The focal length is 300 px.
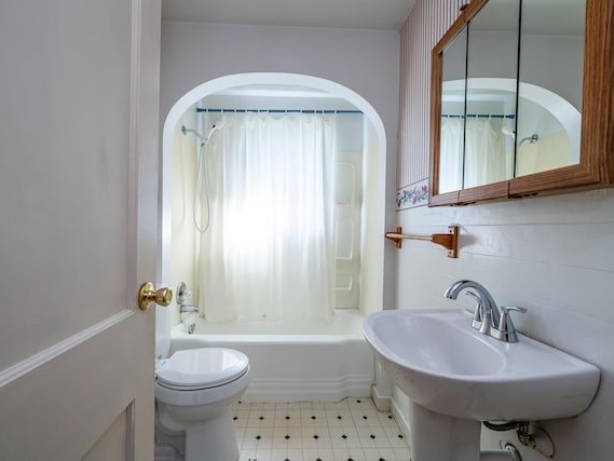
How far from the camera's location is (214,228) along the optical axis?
2480mm

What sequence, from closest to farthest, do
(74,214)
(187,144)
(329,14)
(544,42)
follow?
(74,214), (544,42), (329,14), (187,144)

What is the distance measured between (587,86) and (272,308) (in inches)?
89.4

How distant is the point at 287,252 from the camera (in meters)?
2.53

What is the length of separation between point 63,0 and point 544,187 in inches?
38.4

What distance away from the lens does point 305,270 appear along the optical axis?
251cm

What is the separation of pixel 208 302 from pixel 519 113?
90.2 inches

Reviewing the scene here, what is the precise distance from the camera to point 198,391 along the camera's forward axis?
1303 mm

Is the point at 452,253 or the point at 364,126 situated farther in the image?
the point at 364,126

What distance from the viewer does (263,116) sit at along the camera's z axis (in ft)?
8.29

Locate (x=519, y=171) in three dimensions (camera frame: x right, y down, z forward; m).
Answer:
(0.59, -0.17, 0.86)

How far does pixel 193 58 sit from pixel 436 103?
4.52 feet

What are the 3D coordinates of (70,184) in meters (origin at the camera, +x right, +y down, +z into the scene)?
(-0.35, -0.07, 0.44)

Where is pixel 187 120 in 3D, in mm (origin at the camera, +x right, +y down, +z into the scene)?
(-940, -862, 2361)

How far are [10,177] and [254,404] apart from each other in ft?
6.57

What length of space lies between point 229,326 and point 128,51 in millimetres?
2258

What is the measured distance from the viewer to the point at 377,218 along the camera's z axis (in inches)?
88.5

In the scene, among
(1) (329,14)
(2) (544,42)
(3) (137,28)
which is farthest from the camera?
(1) (329,14)

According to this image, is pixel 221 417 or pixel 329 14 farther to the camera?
pixel 329 14

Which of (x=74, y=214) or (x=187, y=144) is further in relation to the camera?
(x=187, y=144)

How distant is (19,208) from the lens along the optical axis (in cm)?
35

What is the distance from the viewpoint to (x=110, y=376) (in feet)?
1.73

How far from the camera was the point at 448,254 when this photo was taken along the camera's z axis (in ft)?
4.17
